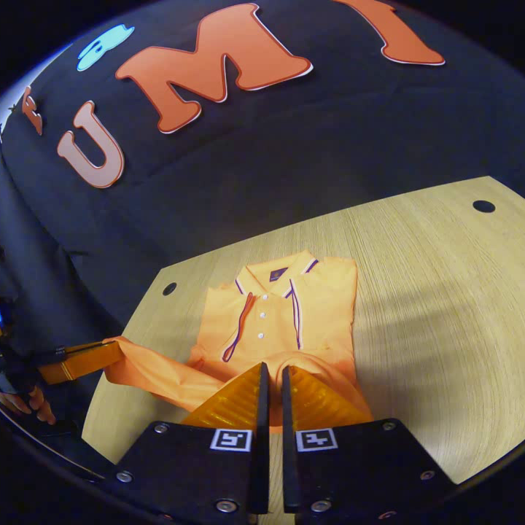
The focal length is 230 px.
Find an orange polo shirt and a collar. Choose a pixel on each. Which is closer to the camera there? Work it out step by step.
Orange polo shirt: pixel (277, 319), depth ≈ 37.4 cm
Collar: pixel (286, 267), depth ≈ 47.8 cm
Compare the depths: 37.4 < 47.8
Closer: orange polo shirt
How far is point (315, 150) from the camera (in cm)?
42.8
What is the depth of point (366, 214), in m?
0.495
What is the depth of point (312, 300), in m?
0.371
